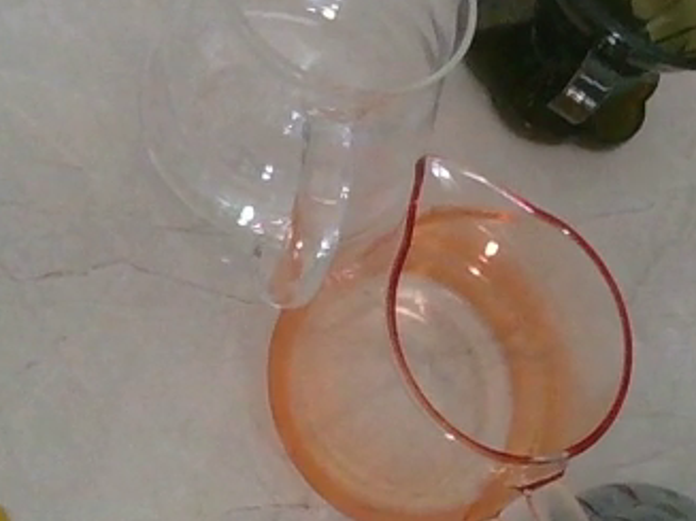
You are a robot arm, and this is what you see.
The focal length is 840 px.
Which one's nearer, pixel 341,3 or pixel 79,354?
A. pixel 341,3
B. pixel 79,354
B
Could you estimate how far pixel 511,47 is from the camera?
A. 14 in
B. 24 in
A
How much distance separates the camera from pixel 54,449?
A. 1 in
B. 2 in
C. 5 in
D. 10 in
D
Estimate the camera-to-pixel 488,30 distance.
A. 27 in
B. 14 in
B
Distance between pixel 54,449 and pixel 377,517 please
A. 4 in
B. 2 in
A
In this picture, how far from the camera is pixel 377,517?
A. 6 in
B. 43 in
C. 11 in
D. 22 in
C
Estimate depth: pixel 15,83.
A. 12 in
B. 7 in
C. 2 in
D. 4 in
A
